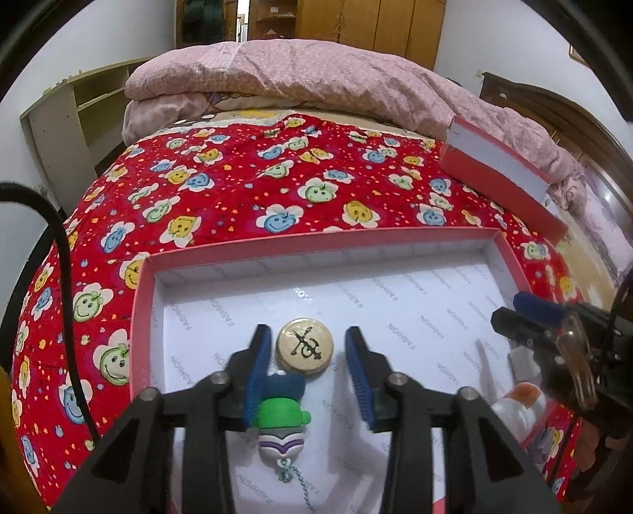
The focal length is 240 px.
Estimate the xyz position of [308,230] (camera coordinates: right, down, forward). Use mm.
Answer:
(2, -31, 189)

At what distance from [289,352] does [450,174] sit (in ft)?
1.207

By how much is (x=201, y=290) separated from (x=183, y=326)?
0.025m

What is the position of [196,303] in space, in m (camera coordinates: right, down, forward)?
(-0.067, 0.020, 0.137)

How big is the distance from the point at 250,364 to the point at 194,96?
640 mm

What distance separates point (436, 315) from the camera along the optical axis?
0.502 ft

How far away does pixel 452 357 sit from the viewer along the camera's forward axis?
138 mm

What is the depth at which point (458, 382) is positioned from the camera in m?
0.128

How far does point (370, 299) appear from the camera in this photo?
0.154 m

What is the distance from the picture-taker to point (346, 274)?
160 mm

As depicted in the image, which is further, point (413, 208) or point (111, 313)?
point (413, 208)

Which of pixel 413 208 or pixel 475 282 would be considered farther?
pixel 413 208

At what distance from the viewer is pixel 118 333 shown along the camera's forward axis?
119mm

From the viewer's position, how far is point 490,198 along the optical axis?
0.973 ft

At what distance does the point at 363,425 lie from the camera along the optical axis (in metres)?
0.112

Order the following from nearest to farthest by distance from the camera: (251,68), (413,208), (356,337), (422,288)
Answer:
(356,337), (422,288), (413,208), (251,68)

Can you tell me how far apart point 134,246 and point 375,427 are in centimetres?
20.7

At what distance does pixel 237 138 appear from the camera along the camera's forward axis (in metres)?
0.314

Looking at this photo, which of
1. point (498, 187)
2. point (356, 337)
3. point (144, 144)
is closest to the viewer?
point (356, 337)

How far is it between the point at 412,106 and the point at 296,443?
27.72 inches

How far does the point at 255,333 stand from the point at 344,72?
2.094 ft

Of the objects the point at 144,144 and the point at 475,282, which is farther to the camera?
the point at 144,144

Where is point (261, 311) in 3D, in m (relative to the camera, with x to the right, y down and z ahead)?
(-0.026, 0.024, 0.141)
